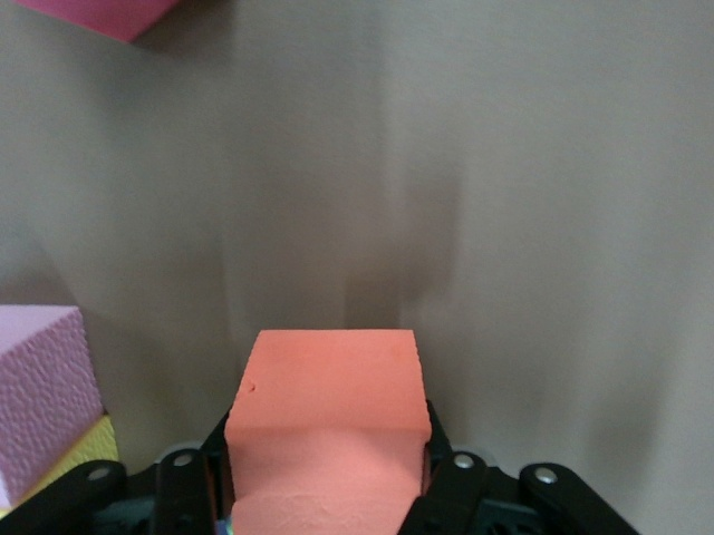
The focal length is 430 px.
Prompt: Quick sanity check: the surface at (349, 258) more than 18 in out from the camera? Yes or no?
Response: no

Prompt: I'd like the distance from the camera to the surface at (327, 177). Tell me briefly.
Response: Close to 7.1 in.

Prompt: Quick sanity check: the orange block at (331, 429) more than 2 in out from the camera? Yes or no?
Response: yes

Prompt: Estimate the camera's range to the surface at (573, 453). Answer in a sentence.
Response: It's about 8.5 in away.

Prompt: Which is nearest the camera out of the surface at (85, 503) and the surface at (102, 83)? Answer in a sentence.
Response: The surface at (85, 503) is closer.

